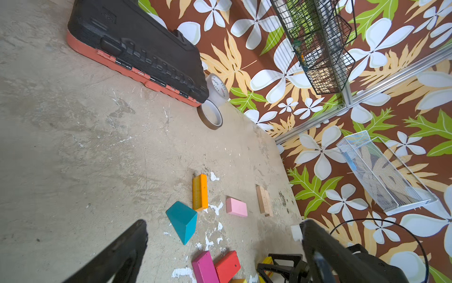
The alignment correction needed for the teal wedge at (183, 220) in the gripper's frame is 2.4 inches to the left and 4.9 inches down.
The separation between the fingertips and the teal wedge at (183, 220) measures 6.9 inches.
